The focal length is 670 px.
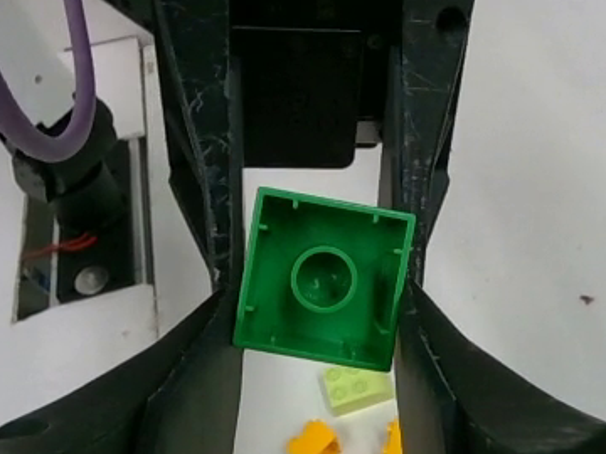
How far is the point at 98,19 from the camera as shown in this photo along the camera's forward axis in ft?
2.734

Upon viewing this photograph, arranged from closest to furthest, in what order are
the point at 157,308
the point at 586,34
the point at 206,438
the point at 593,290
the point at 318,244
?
1. the point at 206,438
2. the point at 318,244
3. the point at 593,290
4. the point at 157,308
5. the point at 586,34

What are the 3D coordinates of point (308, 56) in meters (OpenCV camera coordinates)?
(0.002, -0.047, 0.182)

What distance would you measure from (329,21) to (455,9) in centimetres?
3.3

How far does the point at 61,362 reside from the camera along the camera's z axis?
0.567 meters

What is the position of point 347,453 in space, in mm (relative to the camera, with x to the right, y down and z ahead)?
(32, 162, 478)

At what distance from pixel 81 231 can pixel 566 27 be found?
0.570 metres

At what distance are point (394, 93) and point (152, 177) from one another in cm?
55.2

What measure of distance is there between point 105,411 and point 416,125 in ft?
0.364

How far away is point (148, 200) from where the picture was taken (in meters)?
0.673

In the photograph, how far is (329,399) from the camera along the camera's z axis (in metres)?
0.506

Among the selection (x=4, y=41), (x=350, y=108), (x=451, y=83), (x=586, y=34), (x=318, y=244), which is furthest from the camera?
(x=586, y=34)

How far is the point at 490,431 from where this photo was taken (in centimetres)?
6.9

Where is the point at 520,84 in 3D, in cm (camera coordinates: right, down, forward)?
(23.1, -15.1, 69.0)

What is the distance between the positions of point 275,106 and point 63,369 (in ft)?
1.453

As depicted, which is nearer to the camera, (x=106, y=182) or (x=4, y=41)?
(x=4, y=41)

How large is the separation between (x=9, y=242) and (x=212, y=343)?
61.9 cm

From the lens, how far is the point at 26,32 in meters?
0.496

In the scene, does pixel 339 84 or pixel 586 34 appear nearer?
pixel 339 84

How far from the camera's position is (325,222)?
136 mm

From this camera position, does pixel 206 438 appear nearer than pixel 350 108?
Yes

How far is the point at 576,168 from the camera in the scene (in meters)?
0.605

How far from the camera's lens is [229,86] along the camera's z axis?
0.166 meters
